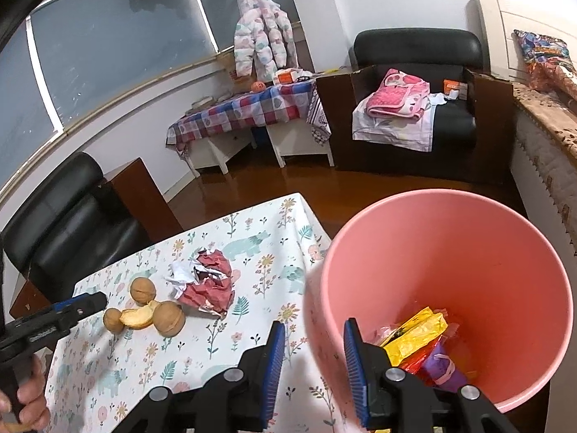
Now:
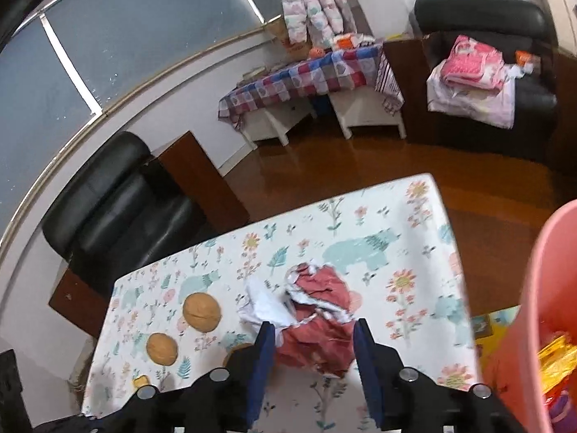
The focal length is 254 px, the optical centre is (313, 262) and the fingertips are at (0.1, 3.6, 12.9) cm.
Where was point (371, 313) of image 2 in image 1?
[245, 281]
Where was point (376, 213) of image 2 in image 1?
[259, 221]
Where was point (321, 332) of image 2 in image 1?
[210, 287]
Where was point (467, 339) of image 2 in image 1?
[299, 289]
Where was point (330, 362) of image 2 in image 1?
[214, 303]
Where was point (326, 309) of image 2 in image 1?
[214, 273]
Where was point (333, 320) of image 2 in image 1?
[217, 279]
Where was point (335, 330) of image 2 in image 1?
[216, 284]
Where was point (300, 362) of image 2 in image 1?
[197, 302]
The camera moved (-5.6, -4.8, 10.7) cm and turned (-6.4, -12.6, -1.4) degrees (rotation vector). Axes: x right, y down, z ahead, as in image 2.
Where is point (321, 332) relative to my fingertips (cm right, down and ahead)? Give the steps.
In image 1: (210, 287)
Lens distortion: small
Corrected for the turn = (210, 287) rotated by (6.4, 12.6, 1.4) degrees = (271, 256)
Parallax in y = 256 - 332 = -76 px
Pixels from centre = 256 - 262 = -6 px
Depth = (focal length * move down - pixels from centre * move ahead) / parallax = (254 * (-4.8) - (-6) * 10.7) / (-76) = (-1219.2 - (-64.2)) / (-76) = -1155 / (-76) = 15.2 cm
Right of the camera = (x - centre x) * depth / focal length = (321 - 313) * 15.2 / 254 = 0.5 cm
Down from the camera = (y - centre y) * depth / focal length = (332 - 262) * 15.2 / 254 = 4.2 cm
From the fingertips = (right, down, depth) - fingertips = (0.5, 4.2, 15.2) - (0.1, 3.6, 12.9) = (0.4, 0.6, 2.3) cm
Would closing now pinch that exact spot? no
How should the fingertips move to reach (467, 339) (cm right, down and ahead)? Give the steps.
In image 1: (299, 289)
Lens distortion: too large to triangulate
Depth by eye ≈ 12.8 cm
Right of the camera ≈ 9.4 cm
Down from the camera ≈ 4.7 cm
From the fingertips = (right, down, depth) - fingertips = (9.4, 4.7, 12.8) - (0.1, 3.6, 12.9) = (9.3, 1.1, -0.1) cm
Would closing now pinch that exact spot? no
